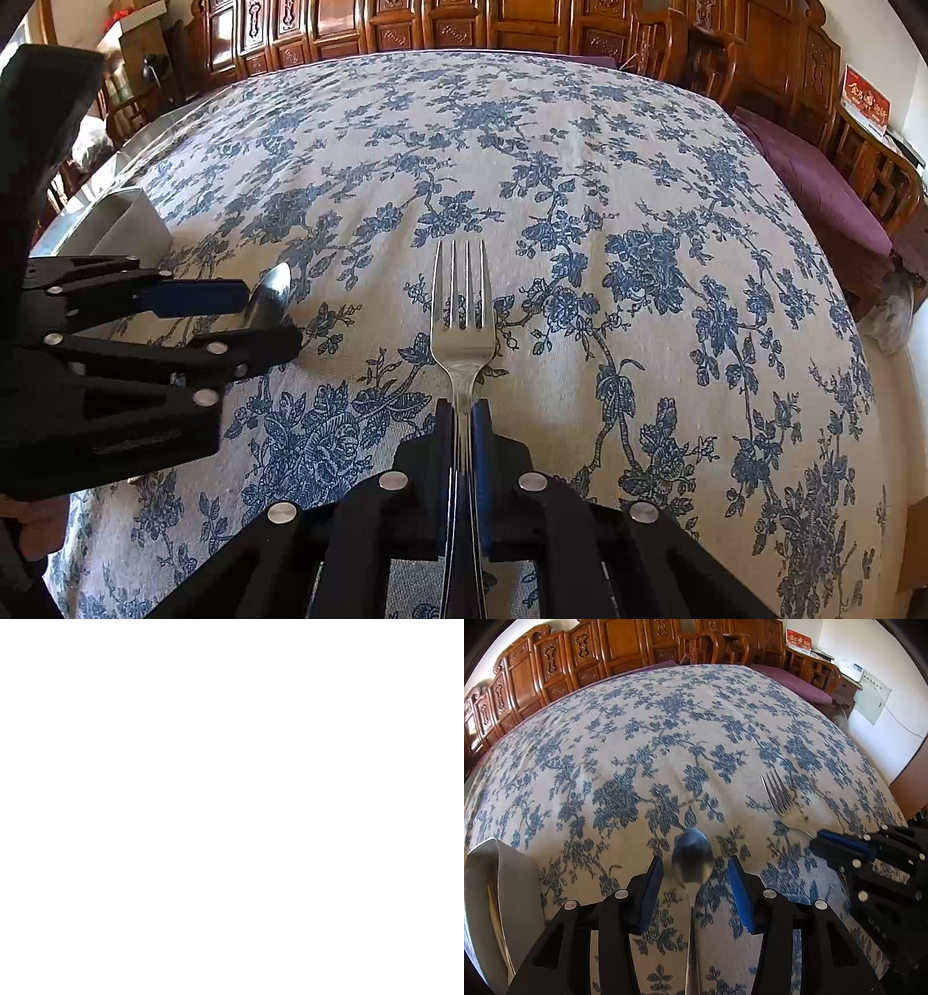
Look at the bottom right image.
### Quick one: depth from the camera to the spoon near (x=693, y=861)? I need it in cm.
Its depth is about 12 centimeters.

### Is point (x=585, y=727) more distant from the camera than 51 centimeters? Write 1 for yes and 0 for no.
0

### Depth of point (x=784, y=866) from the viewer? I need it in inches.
Roughly 5 inches.

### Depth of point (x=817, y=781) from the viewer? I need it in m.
0.17 meters or so.

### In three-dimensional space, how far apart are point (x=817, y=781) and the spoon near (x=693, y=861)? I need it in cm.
It's about 17 centimeters.

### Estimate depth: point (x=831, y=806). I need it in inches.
Around 6 inches.

